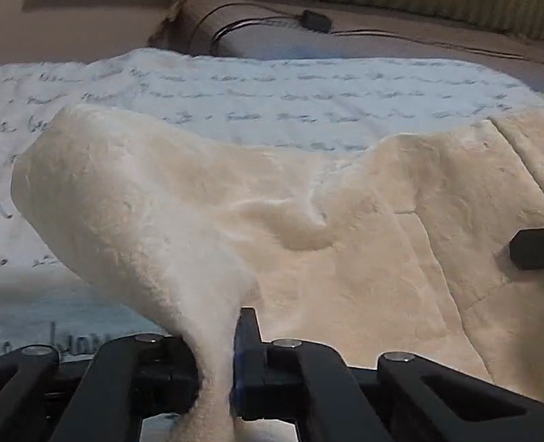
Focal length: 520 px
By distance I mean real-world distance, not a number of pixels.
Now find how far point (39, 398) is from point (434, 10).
About 183.6 cm.
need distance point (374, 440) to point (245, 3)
Around 119.1 cm, point to point.
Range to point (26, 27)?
Point (26, 27) sits about 114.5 cm away.
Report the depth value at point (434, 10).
About 163.3 cm from the camera.
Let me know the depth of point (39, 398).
Depth: 7.8 cm.
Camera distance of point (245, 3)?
That's 112.8 cm.
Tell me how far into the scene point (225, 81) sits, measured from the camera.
Looks like 56.9 cm.
